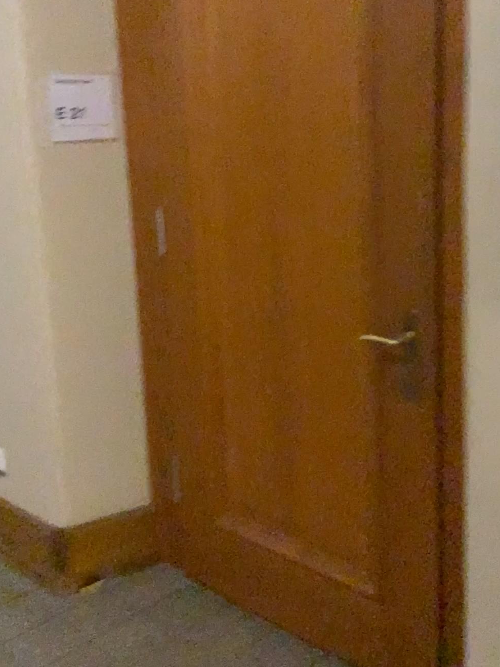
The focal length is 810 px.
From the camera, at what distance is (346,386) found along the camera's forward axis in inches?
89.1

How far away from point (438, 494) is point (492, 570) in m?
0.44

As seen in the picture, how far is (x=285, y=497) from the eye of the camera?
2.55 metres

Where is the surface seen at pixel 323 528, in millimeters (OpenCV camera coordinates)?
(218, 572, 2450)

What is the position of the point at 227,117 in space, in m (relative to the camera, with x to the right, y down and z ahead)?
(-0.07, -0.64, 2.37)

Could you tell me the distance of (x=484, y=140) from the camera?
1.46 meters

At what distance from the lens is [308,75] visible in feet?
6.96

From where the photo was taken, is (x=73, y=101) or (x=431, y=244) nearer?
(x=431, y=244)

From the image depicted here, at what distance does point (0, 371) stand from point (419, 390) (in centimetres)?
173

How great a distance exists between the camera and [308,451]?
2429mm

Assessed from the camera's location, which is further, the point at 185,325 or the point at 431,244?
the point at 185,325

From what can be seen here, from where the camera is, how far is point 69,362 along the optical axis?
2775 mm

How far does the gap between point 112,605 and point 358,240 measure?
150cm

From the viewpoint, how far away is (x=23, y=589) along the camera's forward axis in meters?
2.91

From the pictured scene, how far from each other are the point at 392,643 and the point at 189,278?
124 cm

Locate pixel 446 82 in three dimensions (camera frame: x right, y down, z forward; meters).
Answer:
(0.45, -0.58, 1.82)

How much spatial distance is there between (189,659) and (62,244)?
133cm

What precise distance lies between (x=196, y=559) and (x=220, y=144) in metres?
1.45

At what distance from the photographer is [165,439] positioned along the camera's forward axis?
9.59ft

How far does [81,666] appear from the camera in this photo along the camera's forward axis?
2.48 metres

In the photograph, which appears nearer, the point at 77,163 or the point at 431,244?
the point at 431,244
